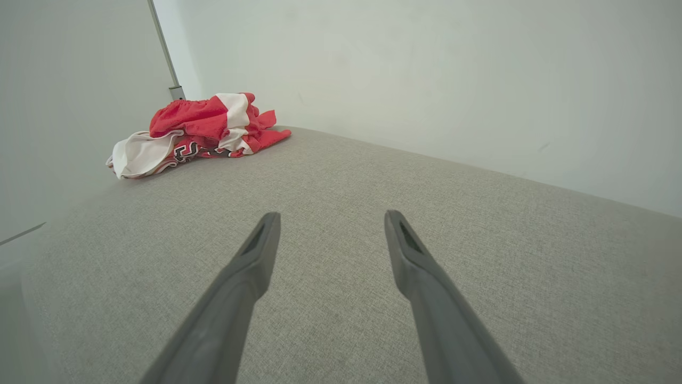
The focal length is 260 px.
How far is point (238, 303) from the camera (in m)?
0.07
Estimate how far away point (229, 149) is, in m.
0.43
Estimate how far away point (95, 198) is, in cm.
38.6
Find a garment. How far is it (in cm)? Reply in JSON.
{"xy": [216, 127], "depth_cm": 39.3}
